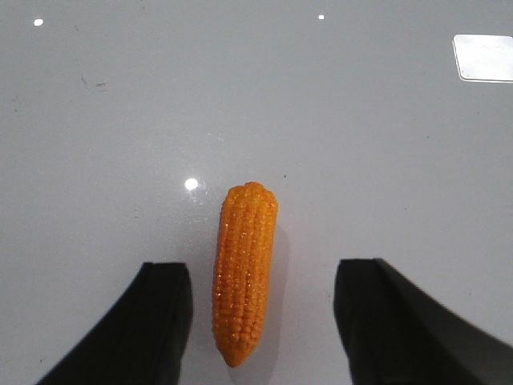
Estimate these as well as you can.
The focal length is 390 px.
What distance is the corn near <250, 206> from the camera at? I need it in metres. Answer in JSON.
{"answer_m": 0.307}

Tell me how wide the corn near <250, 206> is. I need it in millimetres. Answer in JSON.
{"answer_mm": 40}

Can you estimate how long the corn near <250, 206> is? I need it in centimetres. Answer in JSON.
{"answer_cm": 13.6}

